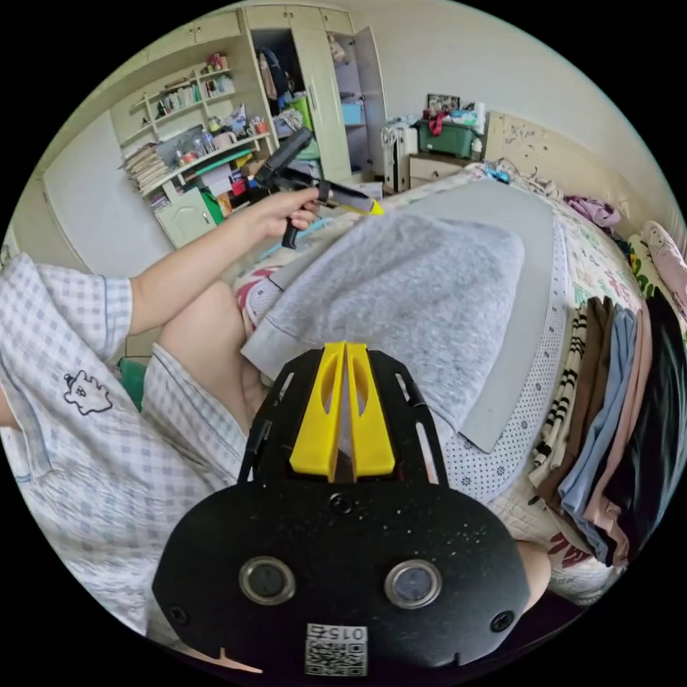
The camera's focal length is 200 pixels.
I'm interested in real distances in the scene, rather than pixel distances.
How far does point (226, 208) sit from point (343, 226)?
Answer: roughly 6.8 feet
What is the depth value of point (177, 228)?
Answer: roughly 4.0 feet
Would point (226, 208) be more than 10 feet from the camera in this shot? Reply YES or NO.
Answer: NO
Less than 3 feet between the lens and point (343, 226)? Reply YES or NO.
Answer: YES
